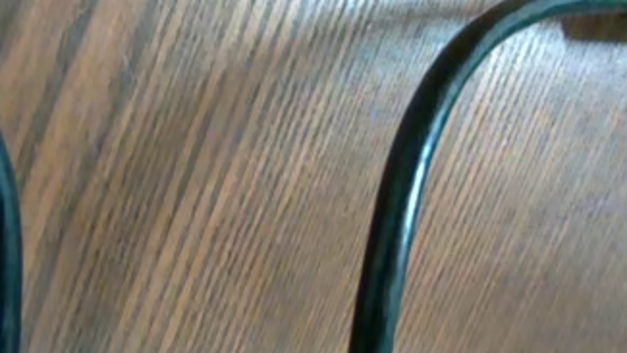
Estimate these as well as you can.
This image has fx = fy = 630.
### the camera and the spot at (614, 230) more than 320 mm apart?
no

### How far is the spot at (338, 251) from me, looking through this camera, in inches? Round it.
5 in

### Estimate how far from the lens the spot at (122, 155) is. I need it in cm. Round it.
10 cm

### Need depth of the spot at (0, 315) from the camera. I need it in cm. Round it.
9 cm

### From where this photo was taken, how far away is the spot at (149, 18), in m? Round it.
0.10 m

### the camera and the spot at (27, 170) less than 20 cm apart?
yes

